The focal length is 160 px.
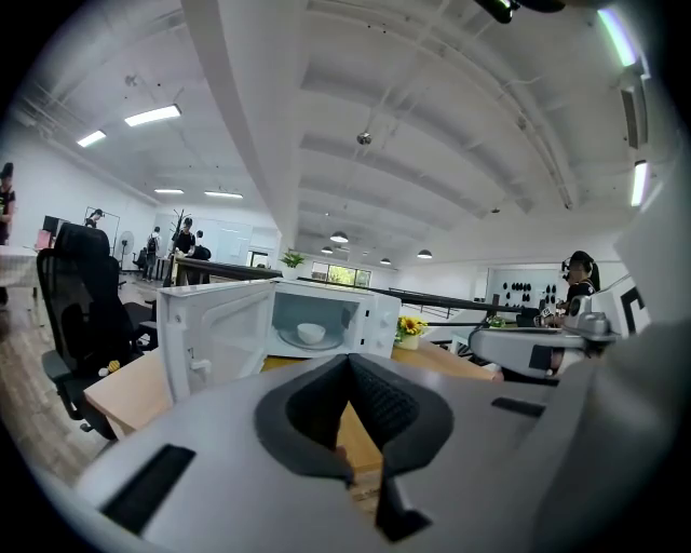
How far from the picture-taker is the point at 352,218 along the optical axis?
5.933 metres

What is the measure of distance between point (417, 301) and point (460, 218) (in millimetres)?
5508

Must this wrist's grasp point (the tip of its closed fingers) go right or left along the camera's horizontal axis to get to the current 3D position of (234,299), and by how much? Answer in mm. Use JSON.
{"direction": "left", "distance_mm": 174}

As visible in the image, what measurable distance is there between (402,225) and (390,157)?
3.220m

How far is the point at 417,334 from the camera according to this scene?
74.2 centimetres

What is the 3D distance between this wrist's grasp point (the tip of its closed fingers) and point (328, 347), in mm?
489

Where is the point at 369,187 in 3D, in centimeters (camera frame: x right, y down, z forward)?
(70.8, -253.4, 432.3)

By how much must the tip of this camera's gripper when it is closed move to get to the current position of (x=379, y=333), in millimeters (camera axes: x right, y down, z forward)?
(111, 144, 430)

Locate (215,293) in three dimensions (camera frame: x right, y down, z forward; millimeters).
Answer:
(-152, 20, 163)

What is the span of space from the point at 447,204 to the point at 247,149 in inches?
200.27

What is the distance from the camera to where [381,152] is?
2973 mm

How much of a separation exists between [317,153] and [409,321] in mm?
3953

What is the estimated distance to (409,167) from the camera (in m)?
3.264

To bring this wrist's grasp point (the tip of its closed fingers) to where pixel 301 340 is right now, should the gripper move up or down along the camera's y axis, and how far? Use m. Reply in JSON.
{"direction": "down", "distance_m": 0.182}

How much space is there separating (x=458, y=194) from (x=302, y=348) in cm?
519.4

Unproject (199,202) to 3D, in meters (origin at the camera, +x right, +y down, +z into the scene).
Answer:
(-5.012, -2.532, 4.255)

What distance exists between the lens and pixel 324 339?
61.4cm

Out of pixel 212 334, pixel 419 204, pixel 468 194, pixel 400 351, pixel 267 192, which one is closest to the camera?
pixel 212 334

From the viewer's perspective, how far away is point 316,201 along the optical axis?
528.5 cm

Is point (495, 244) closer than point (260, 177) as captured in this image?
No

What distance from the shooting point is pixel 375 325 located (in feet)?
1.770

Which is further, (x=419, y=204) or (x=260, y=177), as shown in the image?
(x=419, y=204)

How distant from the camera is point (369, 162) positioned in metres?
3.223

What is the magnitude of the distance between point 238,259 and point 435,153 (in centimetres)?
612.5

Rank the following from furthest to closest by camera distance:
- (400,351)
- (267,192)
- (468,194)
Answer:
(468,194) → (267,192) → (400,351)

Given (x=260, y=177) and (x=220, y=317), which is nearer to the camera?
(x=220, y=317)

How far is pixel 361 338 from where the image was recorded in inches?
21.96
